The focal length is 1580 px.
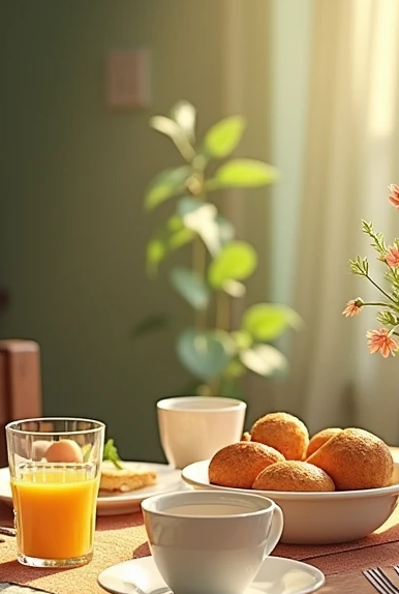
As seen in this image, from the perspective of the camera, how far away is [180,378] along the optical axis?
10.2ft

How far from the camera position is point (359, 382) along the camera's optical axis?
2834mm

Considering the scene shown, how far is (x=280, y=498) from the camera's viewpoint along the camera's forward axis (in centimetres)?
151

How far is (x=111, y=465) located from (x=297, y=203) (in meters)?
1.31

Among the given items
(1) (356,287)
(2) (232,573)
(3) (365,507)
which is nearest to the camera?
(2) (232,573)

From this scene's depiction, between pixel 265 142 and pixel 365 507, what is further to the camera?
pixel 265 142

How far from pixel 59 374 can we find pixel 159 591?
79.6 inches

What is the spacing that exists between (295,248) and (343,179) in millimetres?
174

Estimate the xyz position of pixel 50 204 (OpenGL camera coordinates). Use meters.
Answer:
(-0.31, 0.19, -3.35)

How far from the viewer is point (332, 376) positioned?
2845mm

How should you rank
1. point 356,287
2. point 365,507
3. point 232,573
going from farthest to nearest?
point 356,287
point 365,507
point 232,573

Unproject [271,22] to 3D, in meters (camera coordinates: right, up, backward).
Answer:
(0.13, 0.51, -2.93)

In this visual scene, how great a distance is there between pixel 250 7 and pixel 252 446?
155cm

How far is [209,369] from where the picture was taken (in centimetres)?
280

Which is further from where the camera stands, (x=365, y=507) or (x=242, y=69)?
(x=242, y=69)

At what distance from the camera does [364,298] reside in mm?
2818

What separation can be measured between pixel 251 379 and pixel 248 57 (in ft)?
1.98

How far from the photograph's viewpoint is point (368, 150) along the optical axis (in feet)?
9.22

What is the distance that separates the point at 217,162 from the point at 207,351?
0.40 m

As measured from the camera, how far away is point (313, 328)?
2.89m

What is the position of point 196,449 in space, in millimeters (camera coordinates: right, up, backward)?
(-3, -175, -1813)

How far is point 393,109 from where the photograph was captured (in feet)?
9.23
